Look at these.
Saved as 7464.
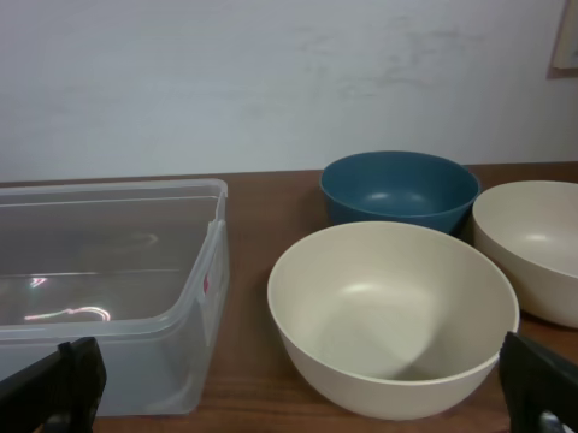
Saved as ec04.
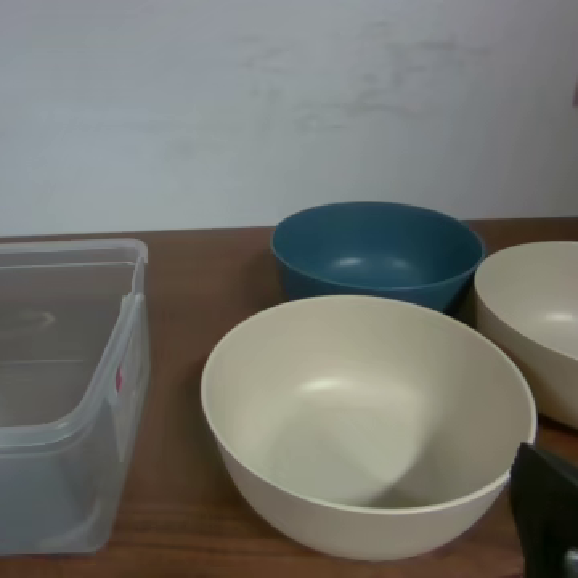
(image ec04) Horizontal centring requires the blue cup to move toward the left.
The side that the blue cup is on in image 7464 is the right.
